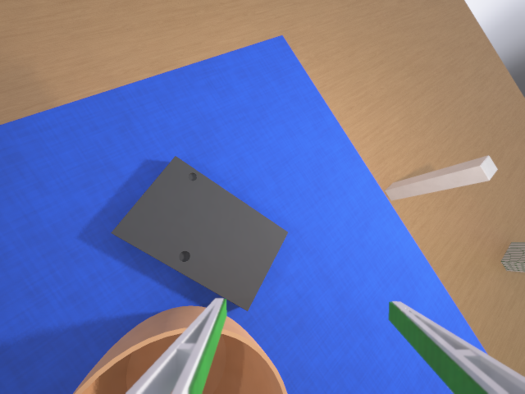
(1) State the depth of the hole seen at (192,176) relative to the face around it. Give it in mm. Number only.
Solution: 4
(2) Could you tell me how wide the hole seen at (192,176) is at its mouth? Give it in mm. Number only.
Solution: 12
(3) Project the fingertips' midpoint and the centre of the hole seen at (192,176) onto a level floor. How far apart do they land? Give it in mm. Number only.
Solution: 129
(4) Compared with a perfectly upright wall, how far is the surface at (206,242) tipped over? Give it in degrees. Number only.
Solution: 90
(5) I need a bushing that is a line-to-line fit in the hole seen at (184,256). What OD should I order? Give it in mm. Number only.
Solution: 14
